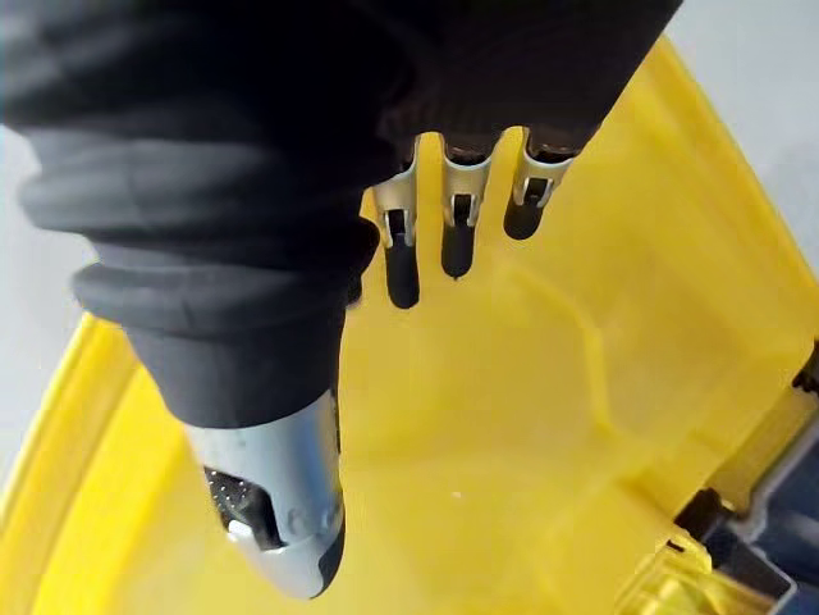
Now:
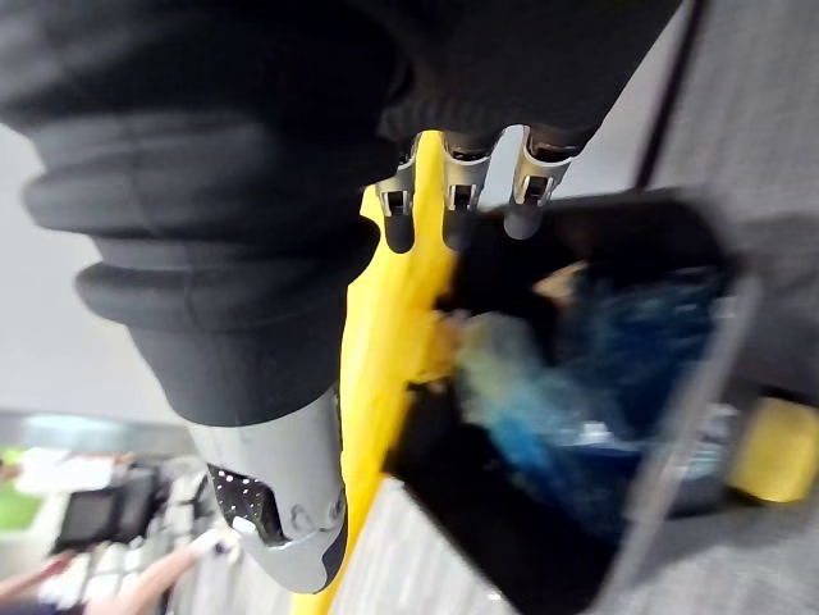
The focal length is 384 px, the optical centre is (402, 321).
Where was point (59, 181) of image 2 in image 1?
on the gripper
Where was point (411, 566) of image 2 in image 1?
out of view
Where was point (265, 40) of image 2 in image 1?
on the gripper
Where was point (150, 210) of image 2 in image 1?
on the gripper
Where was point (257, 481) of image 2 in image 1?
on the gripper
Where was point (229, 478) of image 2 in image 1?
on the gripper
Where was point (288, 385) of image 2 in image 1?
on the gripper
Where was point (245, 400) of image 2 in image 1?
on the gripper
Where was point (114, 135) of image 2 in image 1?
on the gripper
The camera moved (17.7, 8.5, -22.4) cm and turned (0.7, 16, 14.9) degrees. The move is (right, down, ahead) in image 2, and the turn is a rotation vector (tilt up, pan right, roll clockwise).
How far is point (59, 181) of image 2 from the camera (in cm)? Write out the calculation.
Match in image 1: it moves with the camera, so can't triangulate
Depth by eye ≈ 4.4 cm
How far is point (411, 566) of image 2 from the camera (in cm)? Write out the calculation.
Match in image 1: out of view, so can't triangulate
Depth by eye ≈ 85.4 cm
